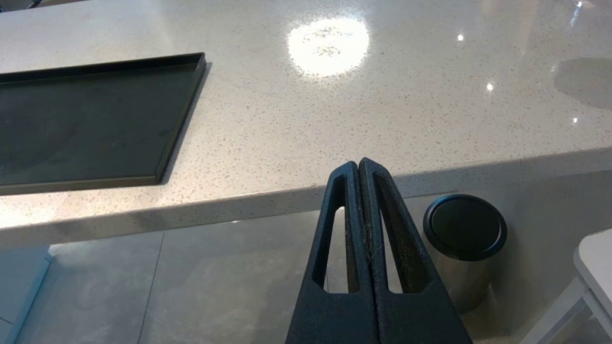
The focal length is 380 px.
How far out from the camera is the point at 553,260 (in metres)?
0.736

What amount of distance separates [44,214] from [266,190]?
0.238 meters

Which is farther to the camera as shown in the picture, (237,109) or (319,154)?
(237,109)

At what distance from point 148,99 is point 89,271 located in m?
1.083

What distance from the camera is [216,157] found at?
43.4cm

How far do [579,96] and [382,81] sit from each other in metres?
0.228

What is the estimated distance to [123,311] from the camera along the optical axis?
1224 mm

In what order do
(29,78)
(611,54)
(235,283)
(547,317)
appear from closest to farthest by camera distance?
(611,54) < (547,317) < (29,78) < (235,283)

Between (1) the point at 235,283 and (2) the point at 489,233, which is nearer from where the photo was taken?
(2) the point at 489,233

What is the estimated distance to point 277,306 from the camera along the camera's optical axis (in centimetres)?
115.2

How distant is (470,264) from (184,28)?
2.562 feet

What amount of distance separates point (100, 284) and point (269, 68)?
1.133 m

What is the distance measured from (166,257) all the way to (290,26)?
100.7 centimetres

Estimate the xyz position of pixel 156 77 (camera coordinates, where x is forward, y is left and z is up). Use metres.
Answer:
(0.562, 0.213, 0.134)

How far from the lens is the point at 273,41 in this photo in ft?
1.956

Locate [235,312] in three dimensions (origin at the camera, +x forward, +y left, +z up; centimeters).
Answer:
(116.0, 21.4, -43.5)

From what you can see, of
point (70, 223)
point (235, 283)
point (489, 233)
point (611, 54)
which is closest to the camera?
point (70, 223)

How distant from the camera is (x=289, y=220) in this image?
1361 millimetres

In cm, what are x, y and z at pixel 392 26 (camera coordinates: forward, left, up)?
(57.2, -13.1, 21.8)

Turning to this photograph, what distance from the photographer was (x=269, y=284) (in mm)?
1206

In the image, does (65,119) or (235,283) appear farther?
(235,283)

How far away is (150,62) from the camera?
22.79 inches

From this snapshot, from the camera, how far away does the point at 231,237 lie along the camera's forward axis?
135.0 cm
